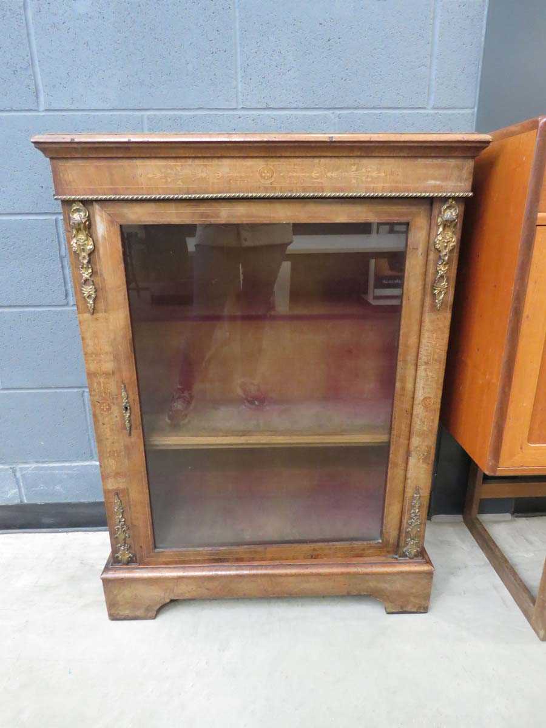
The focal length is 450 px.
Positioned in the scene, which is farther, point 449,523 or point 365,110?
point 449,523

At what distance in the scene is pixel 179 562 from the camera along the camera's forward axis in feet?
3.34

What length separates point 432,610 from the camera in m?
1.06

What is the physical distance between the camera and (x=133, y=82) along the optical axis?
41.0 inches

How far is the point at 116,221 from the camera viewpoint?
791 mm

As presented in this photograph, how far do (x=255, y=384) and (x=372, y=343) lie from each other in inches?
10.5

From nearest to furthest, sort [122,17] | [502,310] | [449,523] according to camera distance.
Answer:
[502,310]
[122,17]
[449,523]

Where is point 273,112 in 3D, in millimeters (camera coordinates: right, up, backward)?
(2, 596, -1071)

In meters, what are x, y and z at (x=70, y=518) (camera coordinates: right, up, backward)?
(-0.60, -0.46, -1.35)

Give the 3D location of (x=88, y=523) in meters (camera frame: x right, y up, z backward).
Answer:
(-0.55, -0.48, -1.36)

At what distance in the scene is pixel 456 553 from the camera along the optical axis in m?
1.24

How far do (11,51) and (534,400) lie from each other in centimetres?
134

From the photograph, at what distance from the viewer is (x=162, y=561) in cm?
102

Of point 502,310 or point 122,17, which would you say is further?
point 122,17

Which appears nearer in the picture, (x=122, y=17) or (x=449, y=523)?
(x=122, y=17)

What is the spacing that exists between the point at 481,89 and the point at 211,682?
56.4 inches

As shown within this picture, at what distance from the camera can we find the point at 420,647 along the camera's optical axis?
0.97m

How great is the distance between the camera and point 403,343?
88 centimetres

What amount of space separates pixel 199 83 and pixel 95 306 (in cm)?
60

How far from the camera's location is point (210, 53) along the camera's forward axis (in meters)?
1.02

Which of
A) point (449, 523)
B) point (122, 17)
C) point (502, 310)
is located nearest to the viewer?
point (502, 310)

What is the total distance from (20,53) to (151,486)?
1.02 meters

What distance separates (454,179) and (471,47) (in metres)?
0.50
